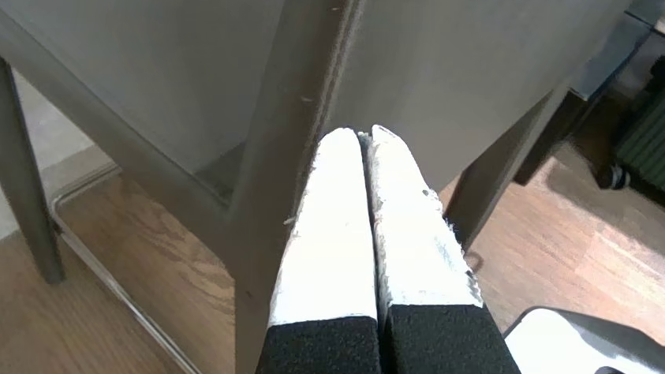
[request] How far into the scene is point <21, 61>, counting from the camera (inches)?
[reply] 11.2
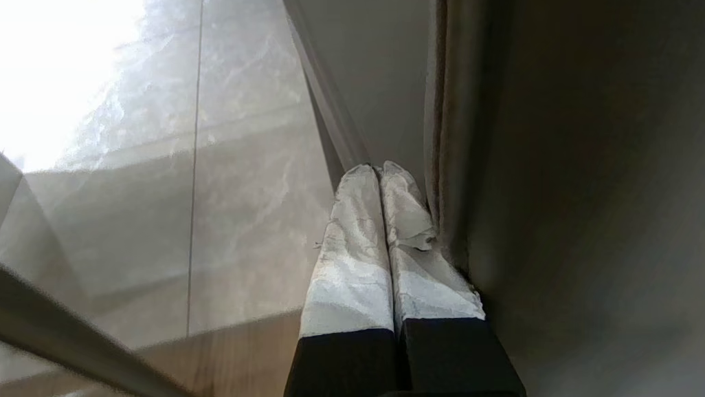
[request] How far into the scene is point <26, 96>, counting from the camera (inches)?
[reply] 49.8
